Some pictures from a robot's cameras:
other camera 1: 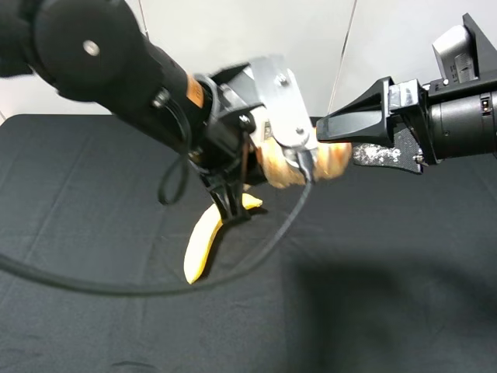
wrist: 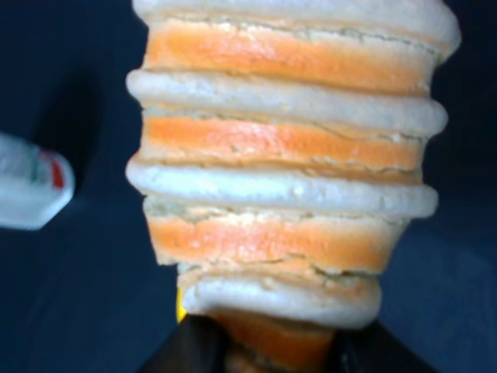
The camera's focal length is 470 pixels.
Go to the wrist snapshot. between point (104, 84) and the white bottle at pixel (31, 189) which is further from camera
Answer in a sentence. The more distant is point (104, 84).
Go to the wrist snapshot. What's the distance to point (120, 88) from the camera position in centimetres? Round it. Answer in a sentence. The camera is 35 cm from point (120, 88).
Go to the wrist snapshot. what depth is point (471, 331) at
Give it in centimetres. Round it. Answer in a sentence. I'd say 27 cm.
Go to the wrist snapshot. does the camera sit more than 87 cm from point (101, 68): No
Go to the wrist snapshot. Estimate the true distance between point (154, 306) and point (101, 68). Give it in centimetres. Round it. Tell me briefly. roughly 18 cm
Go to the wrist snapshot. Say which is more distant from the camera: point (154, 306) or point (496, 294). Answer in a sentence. That's point (154, 306).
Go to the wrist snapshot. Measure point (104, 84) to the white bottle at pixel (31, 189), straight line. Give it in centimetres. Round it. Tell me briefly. Estimated: 10 cm.
